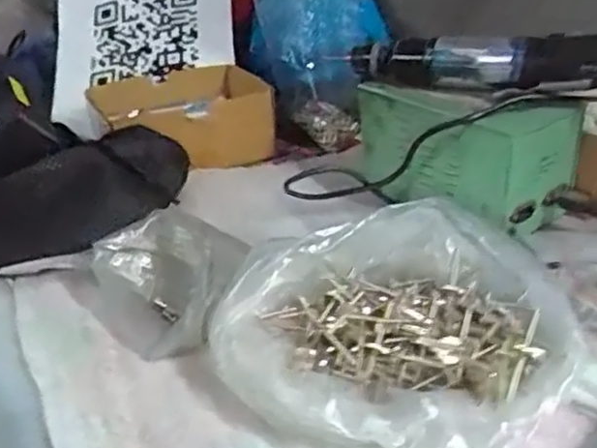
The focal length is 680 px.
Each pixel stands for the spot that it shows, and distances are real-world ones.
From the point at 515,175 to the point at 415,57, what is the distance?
0.132 metres

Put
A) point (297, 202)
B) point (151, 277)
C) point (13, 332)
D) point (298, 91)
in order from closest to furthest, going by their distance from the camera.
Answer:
point (13, 332), point (151, 277), point (297, 202), point (298, 91)

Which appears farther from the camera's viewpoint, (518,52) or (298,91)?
(298,91)

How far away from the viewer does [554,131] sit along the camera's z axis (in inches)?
19.26

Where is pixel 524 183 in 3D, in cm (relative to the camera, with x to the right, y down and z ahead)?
(16.5, -3.0, 49.0)

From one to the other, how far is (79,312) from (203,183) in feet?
0.626

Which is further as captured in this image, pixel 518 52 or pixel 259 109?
pixel 259 109

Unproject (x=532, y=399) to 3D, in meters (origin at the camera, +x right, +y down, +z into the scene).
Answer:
(0.119, 0.089, 0.341)

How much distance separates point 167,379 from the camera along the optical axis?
39.4cm

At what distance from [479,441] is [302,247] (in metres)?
0.157

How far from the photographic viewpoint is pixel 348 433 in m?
0.332

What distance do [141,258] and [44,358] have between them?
101mm

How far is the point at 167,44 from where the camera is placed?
76.8cm

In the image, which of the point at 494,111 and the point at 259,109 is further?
the point at 259,109

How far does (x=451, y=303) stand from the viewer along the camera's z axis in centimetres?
40.1

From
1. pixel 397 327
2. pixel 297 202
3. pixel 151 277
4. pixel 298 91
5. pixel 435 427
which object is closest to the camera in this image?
pixel 435 427

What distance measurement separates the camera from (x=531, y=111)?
0.486 metres

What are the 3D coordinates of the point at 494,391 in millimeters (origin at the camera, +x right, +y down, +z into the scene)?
(104, 89, 356)

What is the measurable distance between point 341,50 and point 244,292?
36.8 cm

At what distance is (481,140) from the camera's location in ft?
1.592

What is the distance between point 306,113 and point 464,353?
17.05 inches

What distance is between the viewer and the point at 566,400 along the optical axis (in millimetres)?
359

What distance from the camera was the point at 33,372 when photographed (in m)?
0.395
